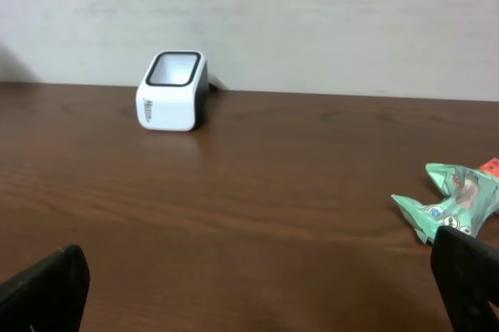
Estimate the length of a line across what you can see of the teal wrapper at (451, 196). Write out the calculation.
Real size ~ 7.6 cm
Endpoints: (425, 167), (480, 227)
Apparent size = sqrt((480 - 425)**2 + (227 - 167)**2) = 81 px
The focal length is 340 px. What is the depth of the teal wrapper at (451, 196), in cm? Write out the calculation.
Depth = focal length * real size / apparent size = 340 * 7.6 / 81 = 31.9 cm
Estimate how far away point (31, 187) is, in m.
0.397
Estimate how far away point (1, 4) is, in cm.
62.2
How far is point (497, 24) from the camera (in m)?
0.496
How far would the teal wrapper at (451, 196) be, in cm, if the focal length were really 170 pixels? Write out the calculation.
Depth = focal length * real size / apparent size = 170 * 7.6 / 81 = 16.0 cm
